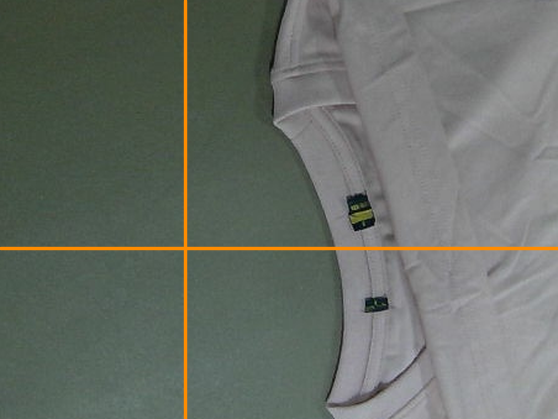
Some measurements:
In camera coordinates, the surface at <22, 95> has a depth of 24.4 centimetres.
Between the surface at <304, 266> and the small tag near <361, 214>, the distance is 3.8 centimetres.
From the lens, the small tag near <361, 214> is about 28.6 centimetres away.
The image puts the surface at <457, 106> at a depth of 28.5 centimetres.
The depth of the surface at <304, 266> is 28.8 centimetres.
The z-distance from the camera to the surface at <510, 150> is 29.6 centimetres.
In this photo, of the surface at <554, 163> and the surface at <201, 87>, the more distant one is the surface at <554, 163>.
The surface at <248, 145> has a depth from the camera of 27.0 centimetres.
